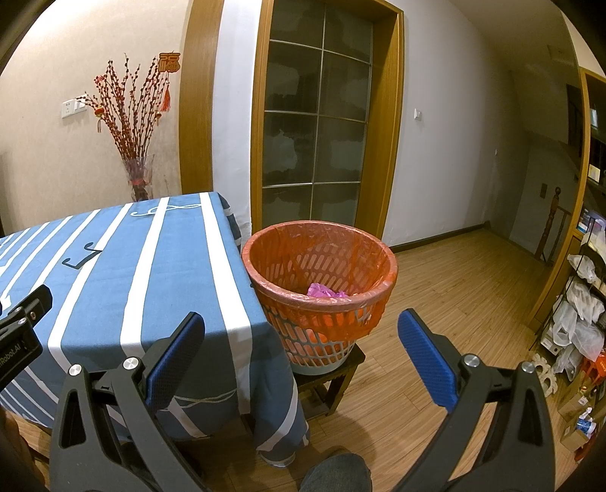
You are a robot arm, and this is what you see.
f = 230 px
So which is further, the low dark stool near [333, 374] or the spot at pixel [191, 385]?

the low dark stool near [333, 374]

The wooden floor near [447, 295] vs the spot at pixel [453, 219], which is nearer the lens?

the wooden floor near [447, 295]

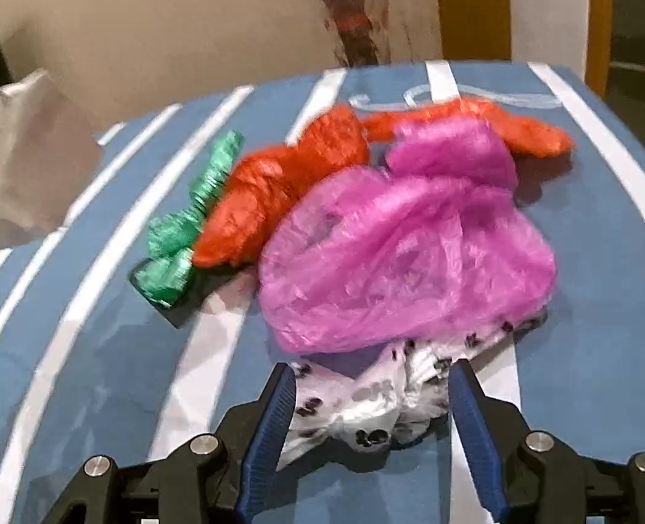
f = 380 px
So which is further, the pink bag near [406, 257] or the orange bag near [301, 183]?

the orange bag

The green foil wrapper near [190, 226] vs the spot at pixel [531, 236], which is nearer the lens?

the spot at pixel [531, 236]

